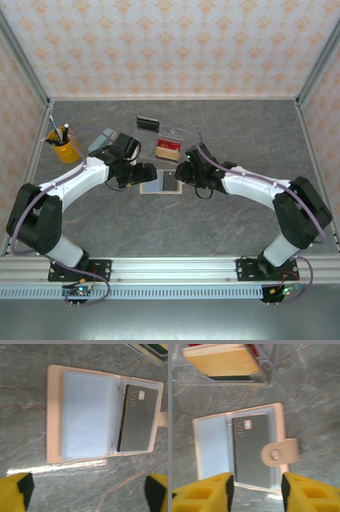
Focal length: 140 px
How would the gripper need to translate, in its own coordinates, for its tips to touch the card holder at column 55, row 413?
Left 36 mm, up 22 mm and forward 69 mm
